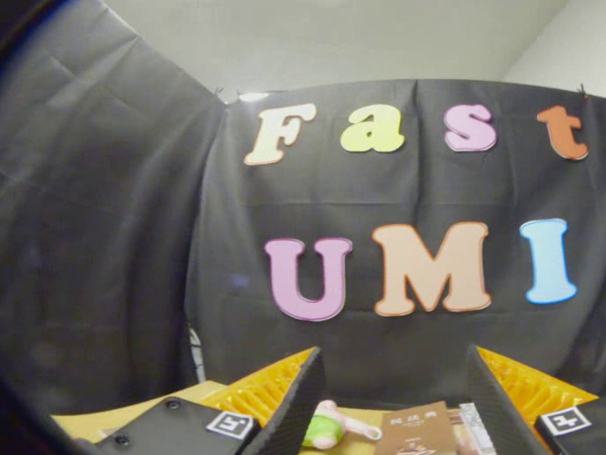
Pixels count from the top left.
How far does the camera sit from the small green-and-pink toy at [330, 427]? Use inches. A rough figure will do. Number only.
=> 19
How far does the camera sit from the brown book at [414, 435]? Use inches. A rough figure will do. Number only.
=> 17
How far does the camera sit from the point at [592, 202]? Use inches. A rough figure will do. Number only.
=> 26
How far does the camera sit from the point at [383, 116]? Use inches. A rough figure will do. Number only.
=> 43
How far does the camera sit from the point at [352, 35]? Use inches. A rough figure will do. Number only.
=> 87
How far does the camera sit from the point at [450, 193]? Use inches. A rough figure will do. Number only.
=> 35
